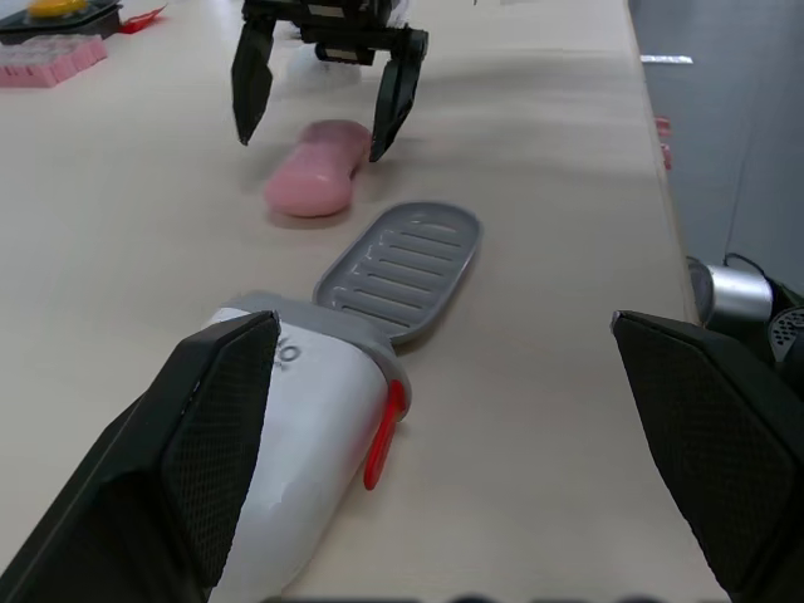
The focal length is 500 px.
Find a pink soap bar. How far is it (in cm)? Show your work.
Pixel: (310, 185)
Endpoints: (289, 156), (352, 181)
Span in pixels = sqrt((352 - 289)^2 + (181 - 156)^2) = 68 px
Actual span ≈ 3.5 cm
Depth = focal length * actual span / span in pixels = 500 * 3.5 / 68 = 25.7 cm
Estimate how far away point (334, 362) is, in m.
0.143
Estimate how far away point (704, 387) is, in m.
0.074
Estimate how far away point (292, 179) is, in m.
0.252
